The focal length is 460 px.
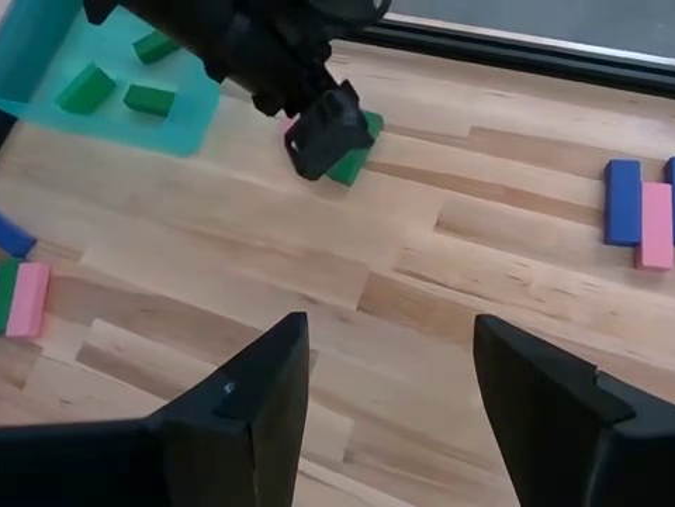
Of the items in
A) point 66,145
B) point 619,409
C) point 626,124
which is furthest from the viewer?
point 66,145

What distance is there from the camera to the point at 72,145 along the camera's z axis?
1.746ft

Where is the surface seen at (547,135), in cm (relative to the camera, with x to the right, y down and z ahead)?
(19.7, -11.0, 41.5)

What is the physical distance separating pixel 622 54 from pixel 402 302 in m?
0.313

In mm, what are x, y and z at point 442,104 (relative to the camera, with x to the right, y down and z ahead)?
(104, -147, 447)

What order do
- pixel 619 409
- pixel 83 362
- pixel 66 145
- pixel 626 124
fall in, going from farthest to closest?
pixel 66 145 > pixel 83 362 > pixel 626 124 > pixel 619 409

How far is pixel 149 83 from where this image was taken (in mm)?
531

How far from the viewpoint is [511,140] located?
42.1 cm

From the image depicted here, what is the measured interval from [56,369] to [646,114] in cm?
60.9

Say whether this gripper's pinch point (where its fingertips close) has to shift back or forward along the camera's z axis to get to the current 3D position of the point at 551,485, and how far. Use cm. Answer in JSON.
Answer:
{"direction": "back", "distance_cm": 3.7}

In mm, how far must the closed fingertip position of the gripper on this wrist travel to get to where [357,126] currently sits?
207

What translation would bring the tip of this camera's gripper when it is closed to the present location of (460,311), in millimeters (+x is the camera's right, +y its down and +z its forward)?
(90, 32, 281)

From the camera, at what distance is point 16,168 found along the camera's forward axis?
1.774ft

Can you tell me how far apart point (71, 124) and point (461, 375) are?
47.0 cm

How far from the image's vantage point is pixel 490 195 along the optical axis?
412 millimetres

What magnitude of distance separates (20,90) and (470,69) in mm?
510

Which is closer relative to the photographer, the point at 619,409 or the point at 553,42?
the point at 619,409

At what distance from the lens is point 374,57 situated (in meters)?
0.478

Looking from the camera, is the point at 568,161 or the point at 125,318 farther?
the point at 125,318

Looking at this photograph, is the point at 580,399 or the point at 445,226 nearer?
the point at 580,399

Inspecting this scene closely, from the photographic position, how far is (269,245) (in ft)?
1.460

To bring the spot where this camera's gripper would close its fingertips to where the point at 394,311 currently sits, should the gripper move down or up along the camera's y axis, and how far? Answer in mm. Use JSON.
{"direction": "down", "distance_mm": 33}

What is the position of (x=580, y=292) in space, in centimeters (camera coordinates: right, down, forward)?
(20.5, 3.3, 37.2)

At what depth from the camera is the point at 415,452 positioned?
366 millimetres

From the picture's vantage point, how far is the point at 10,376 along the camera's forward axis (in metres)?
0.466

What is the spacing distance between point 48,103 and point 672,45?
749mm

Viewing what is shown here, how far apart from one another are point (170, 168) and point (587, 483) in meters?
0.497
